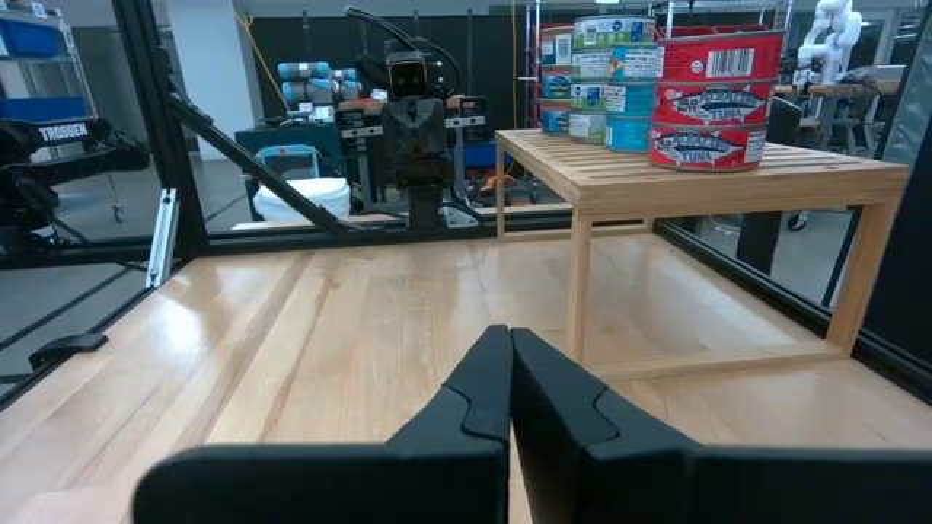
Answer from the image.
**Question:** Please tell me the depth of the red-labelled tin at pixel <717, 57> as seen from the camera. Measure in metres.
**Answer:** 0.322

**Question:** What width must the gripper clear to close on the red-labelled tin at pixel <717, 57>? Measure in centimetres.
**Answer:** 2.9

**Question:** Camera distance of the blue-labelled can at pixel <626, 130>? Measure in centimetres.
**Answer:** 44.2

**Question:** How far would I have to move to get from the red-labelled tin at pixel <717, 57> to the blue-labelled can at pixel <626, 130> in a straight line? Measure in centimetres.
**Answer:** 12.3

